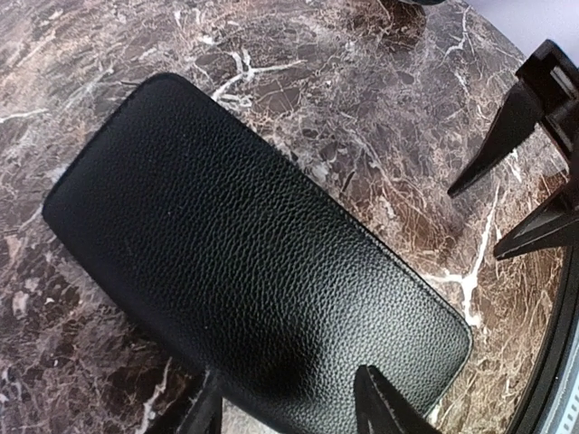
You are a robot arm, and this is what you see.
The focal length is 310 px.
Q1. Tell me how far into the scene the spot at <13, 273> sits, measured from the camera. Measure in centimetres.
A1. about 13.5cm

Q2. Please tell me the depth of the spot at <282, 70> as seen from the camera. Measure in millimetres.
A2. about 212mm

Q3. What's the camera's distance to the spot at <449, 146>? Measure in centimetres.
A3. about 22.4cm

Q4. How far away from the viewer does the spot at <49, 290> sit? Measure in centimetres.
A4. about 13.9cm

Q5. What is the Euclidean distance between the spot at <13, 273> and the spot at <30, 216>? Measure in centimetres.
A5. about 3.7cm

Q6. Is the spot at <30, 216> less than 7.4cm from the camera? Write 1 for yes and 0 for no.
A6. 0

